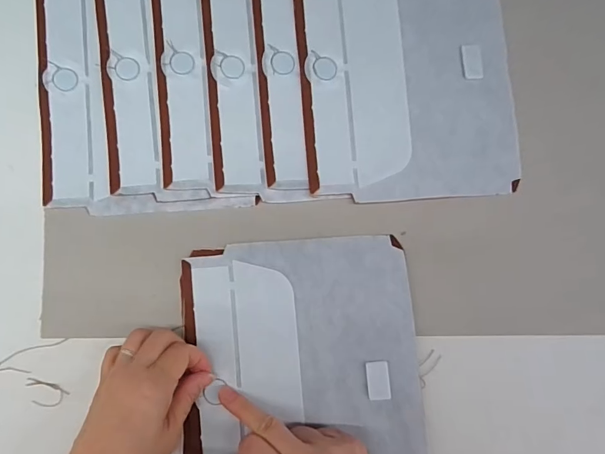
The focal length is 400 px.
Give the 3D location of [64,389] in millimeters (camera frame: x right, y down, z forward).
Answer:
(-211, 144, 327)

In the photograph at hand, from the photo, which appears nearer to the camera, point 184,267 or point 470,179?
point 184,267

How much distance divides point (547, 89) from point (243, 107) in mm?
388

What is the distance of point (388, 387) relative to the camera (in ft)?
1.131

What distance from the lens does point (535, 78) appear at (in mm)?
548

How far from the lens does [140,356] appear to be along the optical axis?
29.5 cm

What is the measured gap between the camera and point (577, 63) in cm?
50.2

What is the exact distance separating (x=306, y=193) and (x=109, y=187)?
7.07 inches

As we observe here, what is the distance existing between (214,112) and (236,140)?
0.033 meters

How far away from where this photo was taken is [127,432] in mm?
255

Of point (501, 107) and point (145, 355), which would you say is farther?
point (501, 107)

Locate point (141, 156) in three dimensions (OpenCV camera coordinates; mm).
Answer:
(-149, -64, 363)

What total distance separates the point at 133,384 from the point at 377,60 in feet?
1.159

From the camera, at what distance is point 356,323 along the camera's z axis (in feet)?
1.156

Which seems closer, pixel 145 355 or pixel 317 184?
pixel 145 355

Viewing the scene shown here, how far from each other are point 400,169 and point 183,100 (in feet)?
0.688

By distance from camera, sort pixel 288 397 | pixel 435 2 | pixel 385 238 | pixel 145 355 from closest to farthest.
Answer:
pixel 145 355 < pixel 288 397 < pixel 385 238 < pixel 435 2

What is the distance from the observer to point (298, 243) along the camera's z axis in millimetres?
363

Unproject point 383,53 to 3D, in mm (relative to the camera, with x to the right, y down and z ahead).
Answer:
(73, -160, 399)

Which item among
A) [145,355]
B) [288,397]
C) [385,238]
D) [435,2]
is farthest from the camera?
[435,2]

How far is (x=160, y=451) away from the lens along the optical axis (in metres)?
0.267

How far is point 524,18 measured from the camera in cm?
56.1

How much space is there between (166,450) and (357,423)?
0.161m
